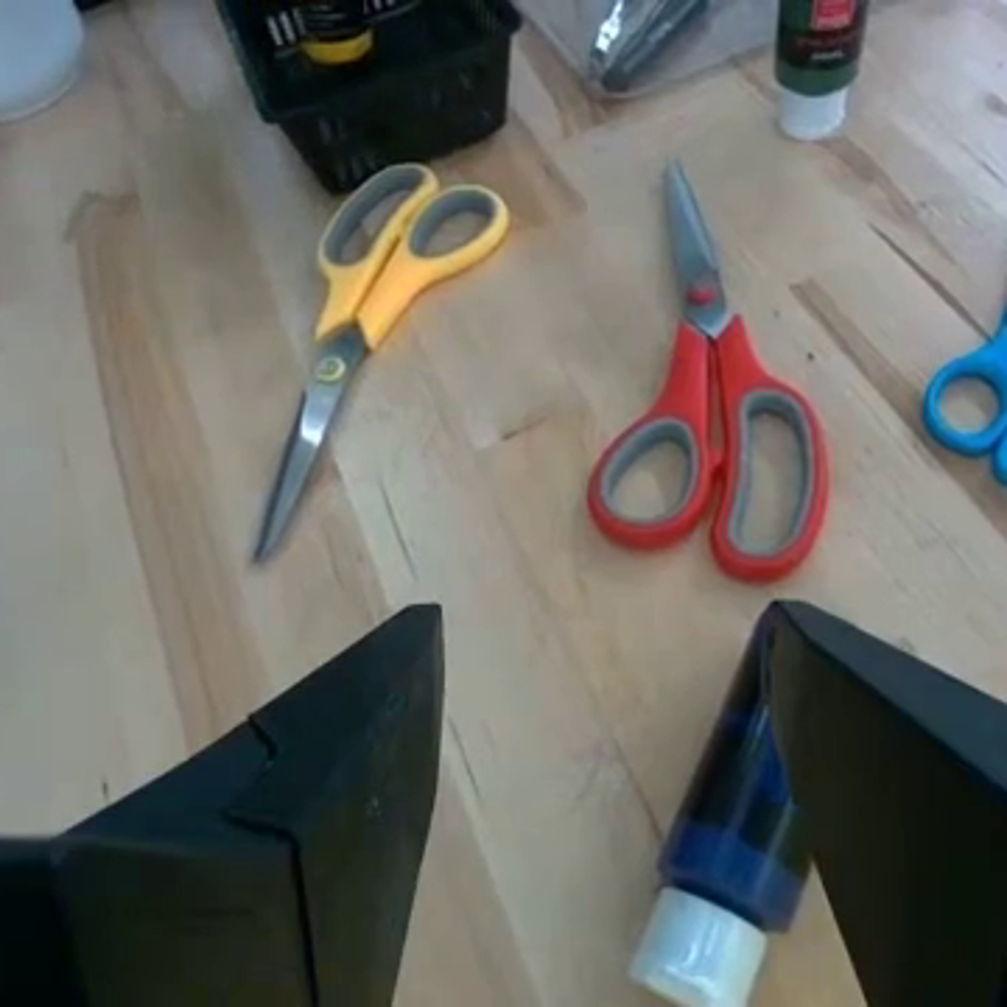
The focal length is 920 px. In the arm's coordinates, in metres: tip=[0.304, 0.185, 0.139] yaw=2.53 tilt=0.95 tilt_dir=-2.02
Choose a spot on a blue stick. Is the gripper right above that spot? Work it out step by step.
Blue stick: pixel (734, 837)
Going straight down, the gripper lands at: (699, 859)
Offset right in the image ≈ 0.009 m
Offset up in the image ≈ 0.004 m
Image right, in the arm's axes = (cos(yaw), sin(yaw)) = (cos(2.53), sin(2.53)) = (-0.819, 0.574)
Image up, in the arm's axes = (-sin(yaw), cos(yaw)) = (-0.574, -0.819)
Move = offset right * image right + offset up * image up = 0.009 * (-0.819, 0.574) + 0.004 * (-0.574, -0.819) = (-0.010, 0.002) m
Target = tip + move = (0.304, 0.185) + (-0.010, 0.002) = (0.294, 0.187) m
Length of the move = sqrt((-0.010)^2 + 0.002^2) = 0.010 m
Lined up (within 0.02 m)? 0.010 < 0.02, so yes
